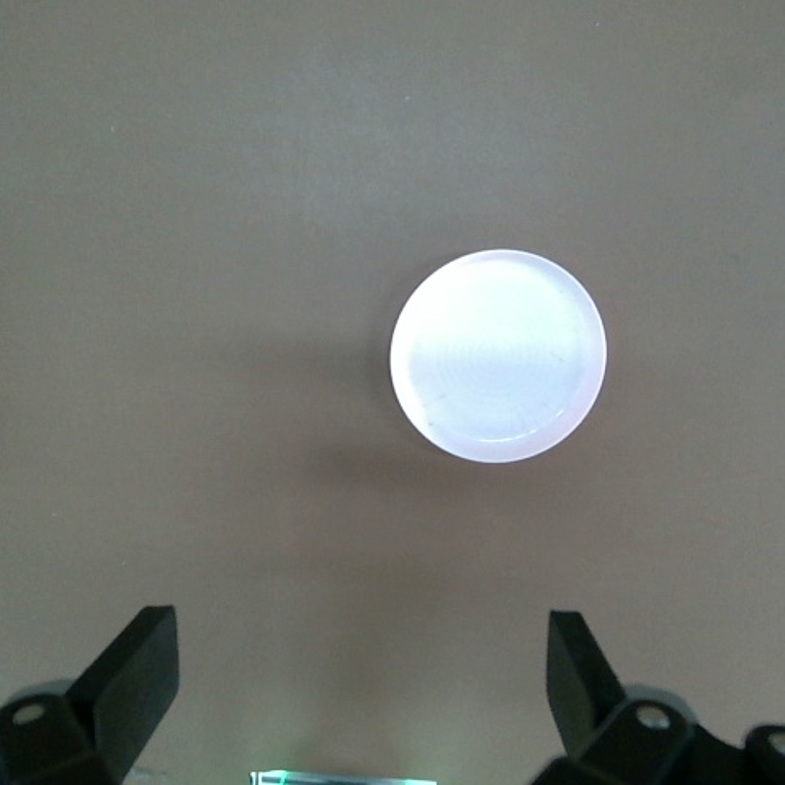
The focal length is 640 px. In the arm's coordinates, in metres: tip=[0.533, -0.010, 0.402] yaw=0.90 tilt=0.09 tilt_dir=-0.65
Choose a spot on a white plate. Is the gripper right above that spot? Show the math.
White plate: pixel (497, 342)
Going straight down, the gripper lands at: (391, 370)
Offset right in the picture ≈ 0.093 m
Offset up in the picture ≈ 0.021 m
Picture right, in the arm's axes = (cos(yaw), sin(yaw)) = (cos(0.90), sin(0.90)) = (0.622, 0.783)
Picture up, in the arm's axes = (-sin(yaw), cos(yaw)) = (-0.783, 0.622)
Move = offset right × picture right + offset up × picture up = 0.093 × (0.622, 0.783) + 0.021 × (-0.783, 0.622) = (0.041, 0.086) m
Goal = tip + move = (0.533, -0.010) + (0.041, 0.086) = (0.574, 0.076) m
Length of the move = √(0.041² + 0.086²) = 0.095 m
Lined up (within 0.02 m)? 0.095 ≥ 0.02, so no
